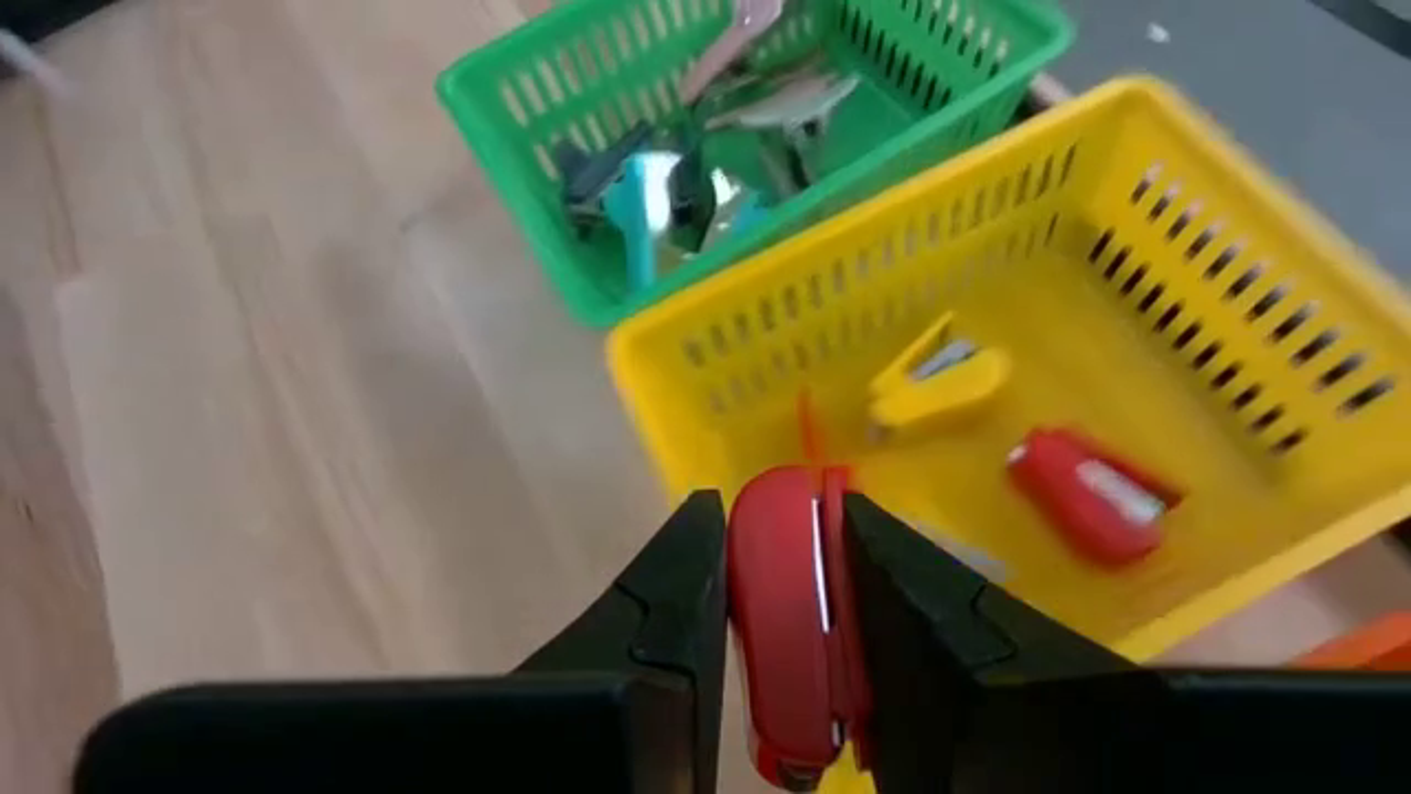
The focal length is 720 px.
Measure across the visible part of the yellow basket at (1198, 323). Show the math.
Real size ≈ 11.6 cm
Edges: (927, 172), (1162, 648)
Size in the image = √((1162 - 927)² + (648 - 172)²) = 531 px
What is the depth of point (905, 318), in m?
0.215
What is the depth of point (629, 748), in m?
0.037
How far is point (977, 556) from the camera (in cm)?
18.8
